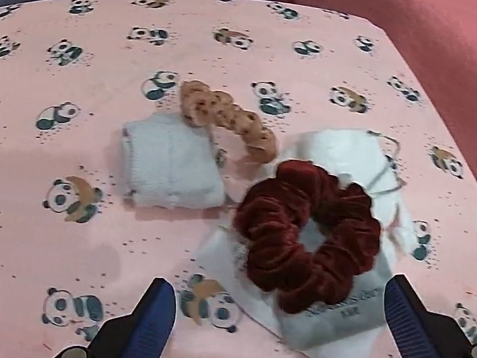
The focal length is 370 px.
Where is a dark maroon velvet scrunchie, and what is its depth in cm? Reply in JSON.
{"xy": [274, 211], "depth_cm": 17.6}
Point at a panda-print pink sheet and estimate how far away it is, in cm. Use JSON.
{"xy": [2, 151], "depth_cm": 18.9}
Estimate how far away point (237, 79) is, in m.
0.275
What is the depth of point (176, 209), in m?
0.203
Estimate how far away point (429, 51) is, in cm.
42.7
